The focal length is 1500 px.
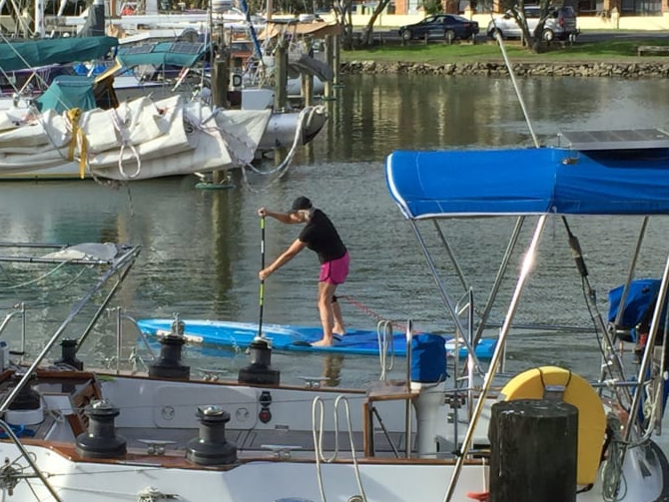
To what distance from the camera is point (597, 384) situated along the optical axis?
9988 millimetres

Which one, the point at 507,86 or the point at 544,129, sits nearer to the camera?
the point at 544,129

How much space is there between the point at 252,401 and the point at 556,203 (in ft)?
10.7

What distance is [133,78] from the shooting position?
3960 centimetres

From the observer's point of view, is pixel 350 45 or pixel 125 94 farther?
pixel 350 45

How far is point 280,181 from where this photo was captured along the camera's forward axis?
109 ft

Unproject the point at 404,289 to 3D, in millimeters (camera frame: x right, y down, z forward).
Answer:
(994, 551, 21188)

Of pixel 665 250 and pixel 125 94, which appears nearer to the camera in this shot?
pixel 665 250

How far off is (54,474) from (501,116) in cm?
4079

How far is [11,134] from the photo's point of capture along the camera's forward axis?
40.1ft

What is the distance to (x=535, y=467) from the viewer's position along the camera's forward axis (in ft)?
25.7

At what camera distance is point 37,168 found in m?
12.4

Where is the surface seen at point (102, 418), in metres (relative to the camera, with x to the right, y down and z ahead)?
(-1.51, 1.09, 9.67)

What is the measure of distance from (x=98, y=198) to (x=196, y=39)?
19391 millimetres

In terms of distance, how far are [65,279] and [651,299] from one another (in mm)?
12732

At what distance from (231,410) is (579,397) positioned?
10.1 ft

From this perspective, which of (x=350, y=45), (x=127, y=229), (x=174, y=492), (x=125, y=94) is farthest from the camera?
(x=350, y=45)

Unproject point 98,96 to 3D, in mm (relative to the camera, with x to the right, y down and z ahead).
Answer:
(-5543, -3635, 34959)

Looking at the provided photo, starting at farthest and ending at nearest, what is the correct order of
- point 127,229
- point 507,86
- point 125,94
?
point 507,86 → point 125,94 → point 127,229

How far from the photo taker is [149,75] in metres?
42.3

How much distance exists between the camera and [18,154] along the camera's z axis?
12323 mm

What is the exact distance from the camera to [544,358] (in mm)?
17187

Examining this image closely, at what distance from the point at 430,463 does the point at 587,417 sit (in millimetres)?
1044
